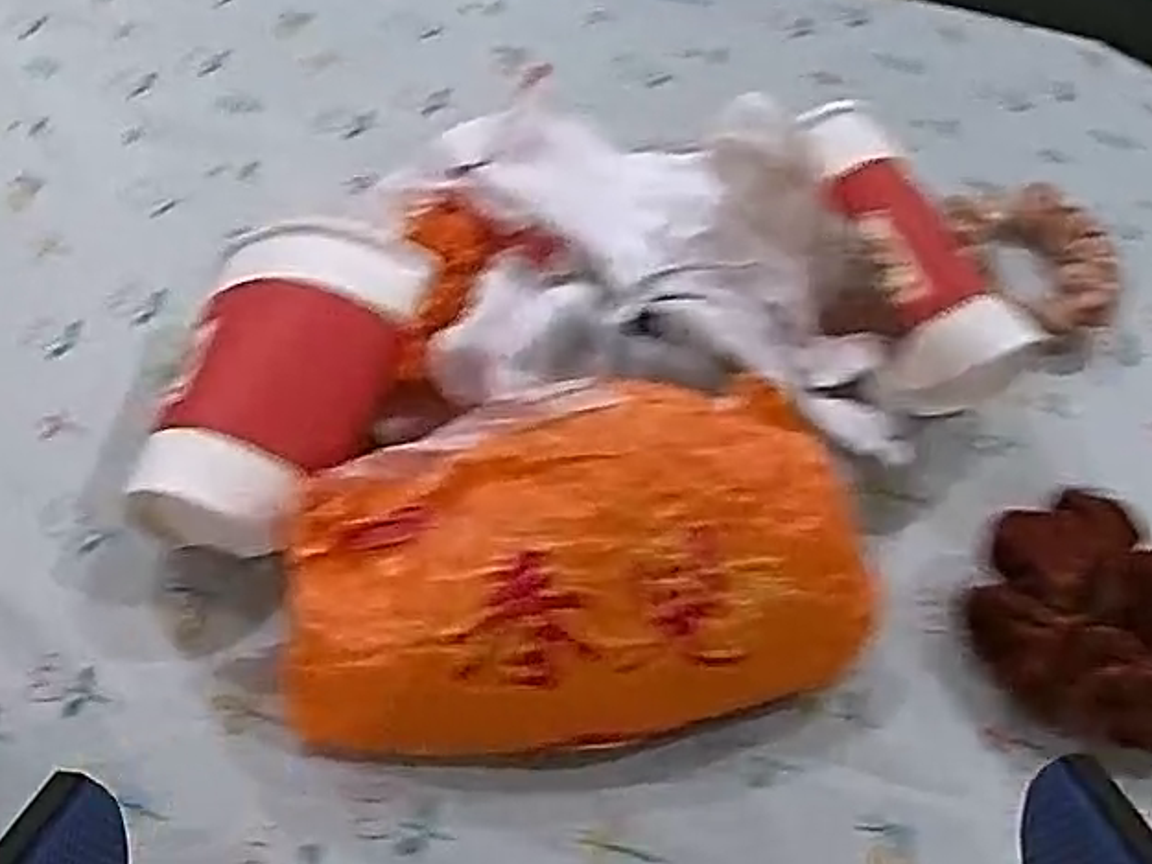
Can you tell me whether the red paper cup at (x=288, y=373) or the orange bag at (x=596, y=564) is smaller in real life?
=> red paper cup
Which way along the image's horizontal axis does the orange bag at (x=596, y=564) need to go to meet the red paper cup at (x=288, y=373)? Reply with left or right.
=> left
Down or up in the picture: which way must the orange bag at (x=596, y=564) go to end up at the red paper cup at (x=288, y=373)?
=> up
